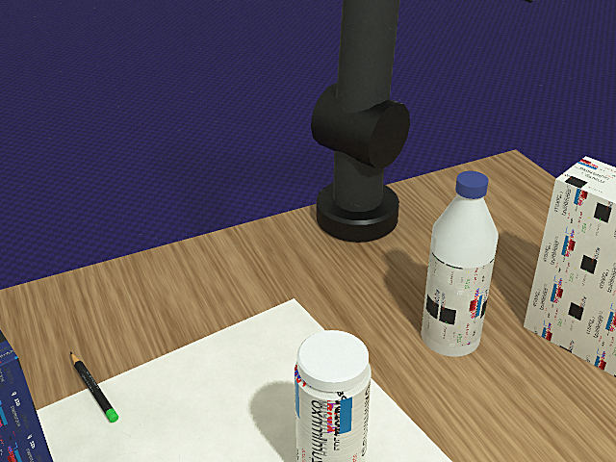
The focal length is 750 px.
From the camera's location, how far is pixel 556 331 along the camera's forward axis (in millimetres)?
816

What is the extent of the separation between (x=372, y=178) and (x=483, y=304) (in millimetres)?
243

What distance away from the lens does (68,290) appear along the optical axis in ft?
2.98

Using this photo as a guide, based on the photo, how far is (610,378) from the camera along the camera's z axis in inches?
30.92

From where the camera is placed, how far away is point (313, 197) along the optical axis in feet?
8.97

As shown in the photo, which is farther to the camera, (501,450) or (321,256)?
(321,256)

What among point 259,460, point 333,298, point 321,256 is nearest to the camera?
point 259,460

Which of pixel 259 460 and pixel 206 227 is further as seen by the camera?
pixel 206 227

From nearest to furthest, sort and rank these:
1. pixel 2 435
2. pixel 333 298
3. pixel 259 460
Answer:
pixel 2 435, pixel 259 460, pixel 333 298

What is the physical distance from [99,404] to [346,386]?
29.5cm

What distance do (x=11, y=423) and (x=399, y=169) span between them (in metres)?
2.42

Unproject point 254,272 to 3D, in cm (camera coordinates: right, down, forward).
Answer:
(-6.7, 5.2, 93.3)

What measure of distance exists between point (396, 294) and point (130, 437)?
1.146 feet

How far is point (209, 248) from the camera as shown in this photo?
973 mm

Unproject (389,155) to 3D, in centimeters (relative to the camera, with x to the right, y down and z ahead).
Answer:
(10.1, -9.4, 92.9)

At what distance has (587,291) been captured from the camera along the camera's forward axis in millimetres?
763

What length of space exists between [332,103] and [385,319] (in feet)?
0.88

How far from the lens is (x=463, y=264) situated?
738 millimetres

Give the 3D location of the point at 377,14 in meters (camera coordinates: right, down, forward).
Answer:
(0.077, -0.240, 0.830)

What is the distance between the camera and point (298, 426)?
64.1cm

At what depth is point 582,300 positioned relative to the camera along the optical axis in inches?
30.44

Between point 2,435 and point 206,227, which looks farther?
point 206,227

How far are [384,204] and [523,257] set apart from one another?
189mm
